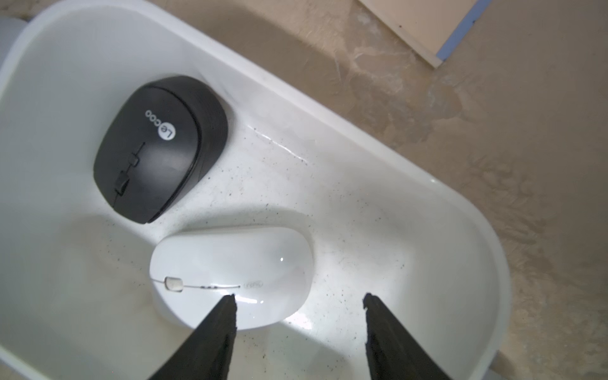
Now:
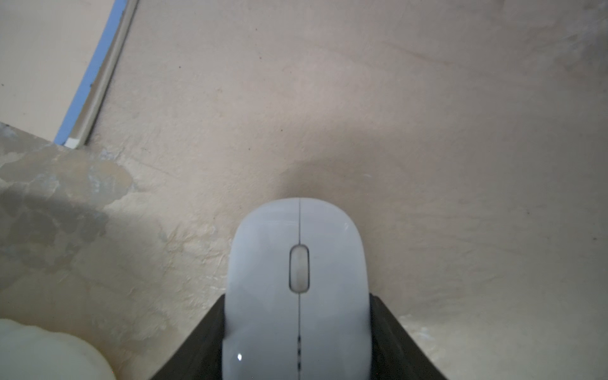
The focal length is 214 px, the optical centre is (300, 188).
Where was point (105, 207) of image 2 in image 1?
[433, 121]
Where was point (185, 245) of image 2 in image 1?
[484, 173]
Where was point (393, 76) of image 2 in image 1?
out of view
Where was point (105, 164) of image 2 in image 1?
[444, 88]
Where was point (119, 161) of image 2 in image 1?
[455, 90]
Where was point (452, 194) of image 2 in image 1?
out of view
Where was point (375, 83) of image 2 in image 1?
out of view
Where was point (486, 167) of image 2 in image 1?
out of view
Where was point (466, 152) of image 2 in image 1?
out of view
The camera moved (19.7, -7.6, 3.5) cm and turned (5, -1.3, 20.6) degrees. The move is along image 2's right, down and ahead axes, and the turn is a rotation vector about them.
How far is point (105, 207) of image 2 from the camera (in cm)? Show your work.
In image 1: (433, 121)
Lens distortion: small
Corrected for the turn = (433, 121) rotated by (-5, 1.3, -20.6) degrees = (407, 98)
Shift in x = 407 - 105 = 302 px
Pixels from centre = 407 - 300 = 107 px
Depth = (focal length * move right - pixels from centre * move ahead) / shift = (214 * 19.7 - 107 * 3.5) / 302 = (4215.8 - 374.5) / 302 = 3841.3 / 302 = 12.7 cm
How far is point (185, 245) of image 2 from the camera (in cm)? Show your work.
In image 1: (484, 173)
Lens distortion: small
Corrected for the turn = (484, 173) rotated by (-5, 1.3, -20.6) degrees = (476, 126)
Shift in x = 476 - 185 = 291 px
Pixels from centre = 476 - 300 = 176 px
Depth = (focal length * move right - pixels from centre * move ahead) / shift = (214 * 19.7 - 176 * 3.5) / 291 = (4215.8 - 616) / 291 = 3599.8 / 291 = 12.4 cm
